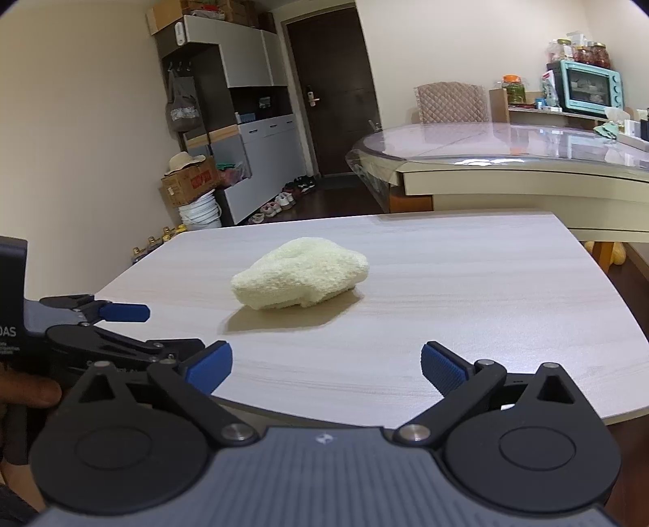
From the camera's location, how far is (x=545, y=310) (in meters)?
0.23

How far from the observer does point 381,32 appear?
4.677ft

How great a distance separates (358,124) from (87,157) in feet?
9.04

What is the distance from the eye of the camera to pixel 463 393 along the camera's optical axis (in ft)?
0.22

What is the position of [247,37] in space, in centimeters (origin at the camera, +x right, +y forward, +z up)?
(-77.9, 223.4, 231.2)

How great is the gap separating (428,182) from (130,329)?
504 millimetres

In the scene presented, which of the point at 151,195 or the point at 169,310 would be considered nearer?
the point at 169,310

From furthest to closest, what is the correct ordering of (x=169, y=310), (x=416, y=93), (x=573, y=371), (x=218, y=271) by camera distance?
(x=416, y=93) → (x=218, y=271) → (x=169, y=310) → (x=573, y=371)

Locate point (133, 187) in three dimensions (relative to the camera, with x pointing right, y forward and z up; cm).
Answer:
(-137.0, 177.0, 60.3)

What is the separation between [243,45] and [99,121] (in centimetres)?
160.4

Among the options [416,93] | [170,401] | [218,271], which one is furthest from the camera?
[416,93]

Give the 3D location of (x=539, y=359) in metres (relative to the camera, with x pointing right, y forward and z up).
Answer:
(0.166, 0.184, -0.068)

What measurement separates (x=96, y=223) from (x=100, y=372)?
204.7cm

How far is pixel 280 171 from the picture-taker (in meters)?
3.00

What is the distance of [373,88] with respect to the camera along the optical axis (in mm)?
2850

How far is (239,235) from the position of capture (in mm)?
561

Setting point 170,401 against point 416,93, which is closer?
point 170,401

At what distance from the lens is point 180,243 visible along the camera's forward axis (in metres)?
0.61

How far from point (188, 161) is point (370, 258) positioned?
2.10 meters

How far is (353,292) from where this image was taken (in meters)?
0.32

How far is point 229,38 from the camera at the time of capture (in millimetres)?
2009

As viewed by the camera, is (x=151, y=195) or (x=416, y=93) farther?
(x=151, y=195)

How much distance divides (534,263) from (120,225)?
85.80 inches
